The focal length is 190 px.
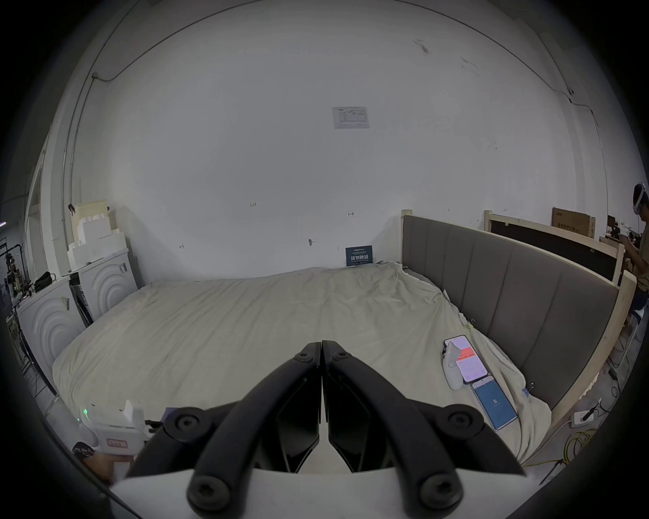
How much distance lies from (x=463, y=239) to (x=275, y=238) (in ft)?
3.371

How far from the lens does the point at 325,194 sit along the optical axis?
113.5 cm

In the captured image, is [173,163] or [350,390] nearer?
[350,390]

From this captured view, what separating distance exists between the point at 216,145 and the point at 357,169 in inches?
37.35

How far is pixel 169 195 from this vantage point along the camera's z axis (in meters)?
1.065

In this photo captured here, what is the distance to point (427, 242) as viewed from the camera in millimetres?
808

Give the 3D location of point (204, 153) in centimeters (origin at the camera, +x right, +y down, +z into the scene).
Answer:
(-81.6, -71.9, 100.5)

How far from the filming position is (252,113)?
3.109ft

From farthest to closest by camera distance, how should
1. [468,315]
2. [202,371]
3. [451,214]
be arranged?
[451,214] → [468,315] → [202,371]

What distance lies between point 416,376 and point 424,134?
138.5 cm

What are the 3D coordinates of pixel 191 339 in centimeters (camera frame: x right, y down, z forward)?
(-50.3, 29.8, 57.0)

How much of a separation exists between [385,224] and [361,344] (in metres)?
0.872

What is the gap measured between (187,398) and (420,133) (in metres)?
1.734

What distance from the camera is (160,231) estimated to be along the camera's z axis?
1.139m

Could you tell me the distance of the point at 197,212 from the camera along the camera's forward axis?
1120 mm

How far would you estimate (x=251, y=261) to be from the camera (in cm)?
123.2

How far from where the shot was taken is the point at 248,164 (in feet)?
3.457

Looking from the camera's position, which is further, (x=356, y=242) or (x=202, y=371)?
(x=356, y=242)

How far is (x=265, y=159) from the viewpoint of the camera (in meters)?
1.052

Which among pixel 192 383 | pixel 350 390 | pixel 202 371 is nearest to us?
pixel 350 390

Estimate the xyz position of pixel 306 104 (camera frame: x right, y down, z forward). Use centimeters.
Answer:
(-11.8, -98.2, 95.1)

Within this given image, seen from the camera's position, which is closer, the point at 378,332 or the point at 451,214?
the point at 378,332

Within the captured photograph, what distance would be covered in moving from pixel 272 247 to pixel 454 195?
134.1cm
